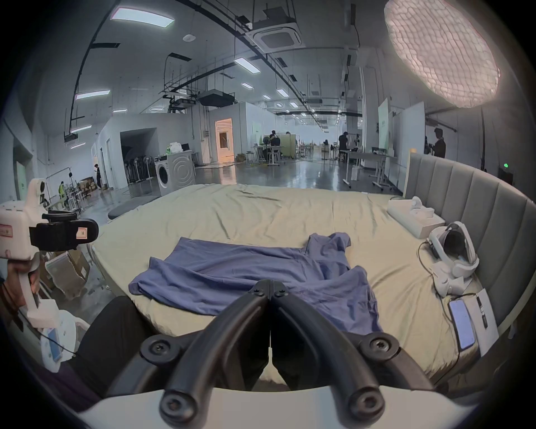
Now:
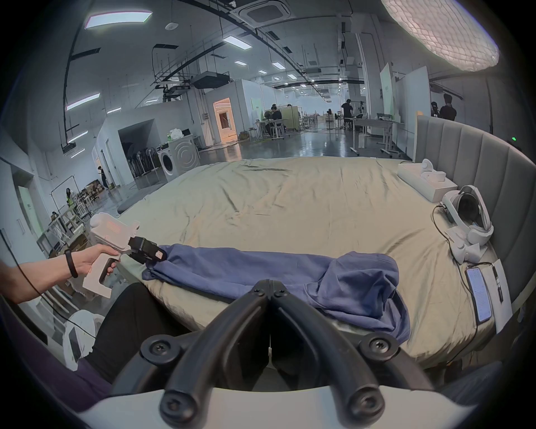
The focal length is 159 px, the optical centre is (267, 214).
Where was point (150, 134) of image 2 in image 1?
[150, 142]
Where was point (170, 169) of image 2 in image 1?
[165, 182]
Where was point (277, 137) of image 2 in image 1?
[273, 163]
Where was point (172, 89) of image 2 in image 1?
[179, 101]
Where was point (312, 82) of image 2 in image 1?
[313, 112]
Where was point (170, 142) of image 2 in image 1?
[169, 155]
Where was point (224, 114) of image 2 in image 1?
[224, 134]
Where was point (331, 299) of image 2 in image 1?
hidden
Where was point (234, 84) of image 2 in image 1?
[238, 105]
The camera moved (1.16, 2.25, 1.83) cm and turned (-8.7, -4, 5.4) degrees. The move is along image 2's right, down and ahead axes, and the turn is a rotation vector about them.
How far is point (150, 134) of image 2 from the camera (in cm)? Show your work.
In image 1: (150, 142)
Lens distortion: too large to triangulate
Depth: about 526.1 cm
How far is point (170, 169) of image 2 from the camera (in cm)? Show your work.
In image 1: (165, 182)
Lens distortion: too large to triangulate
Depth: about 256.2 cm
